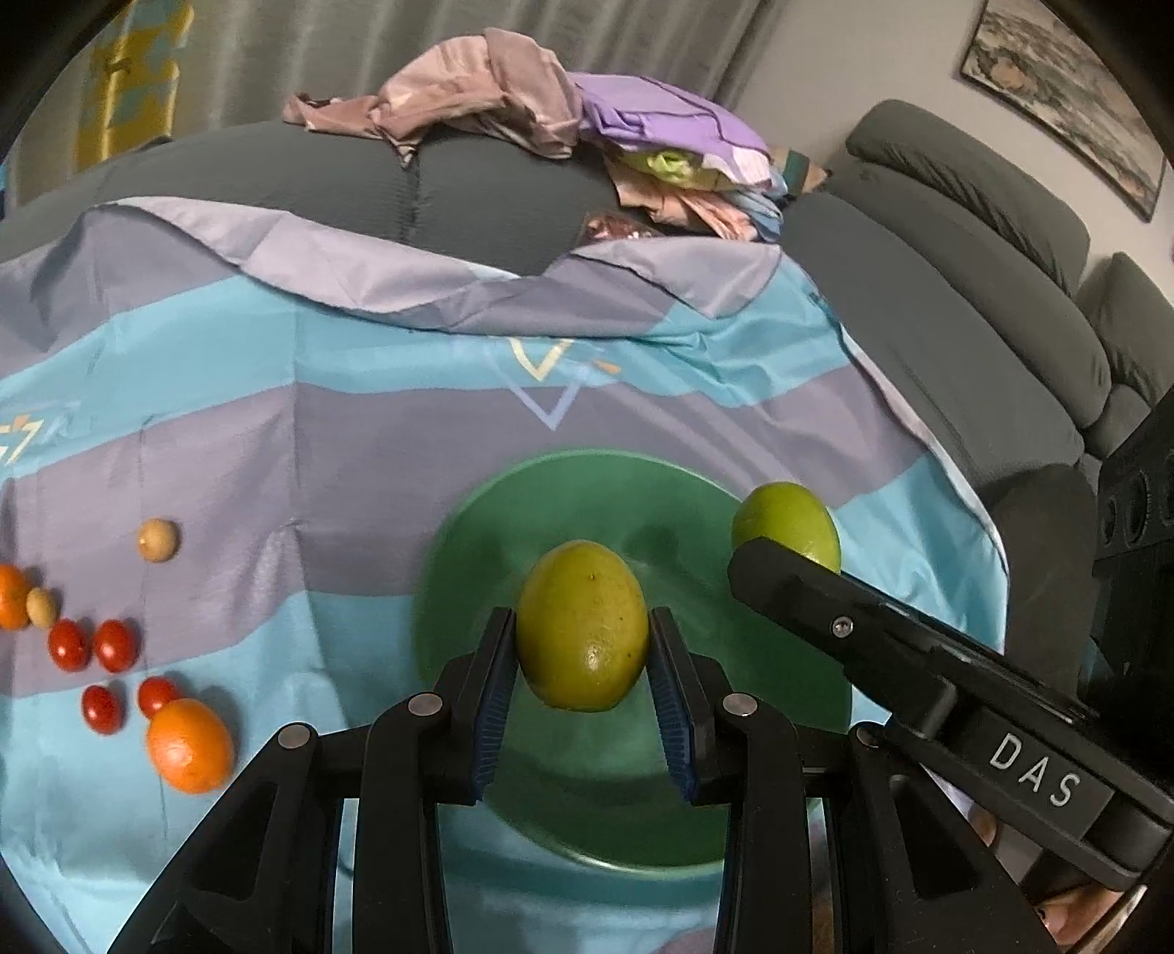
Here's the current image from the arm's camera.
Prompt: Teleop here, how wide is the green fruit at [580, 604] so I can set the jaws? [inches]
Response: Around 1.2 in across.

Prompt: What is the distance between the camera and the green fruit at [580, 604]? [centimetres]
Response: Roughly 10.3 cm.

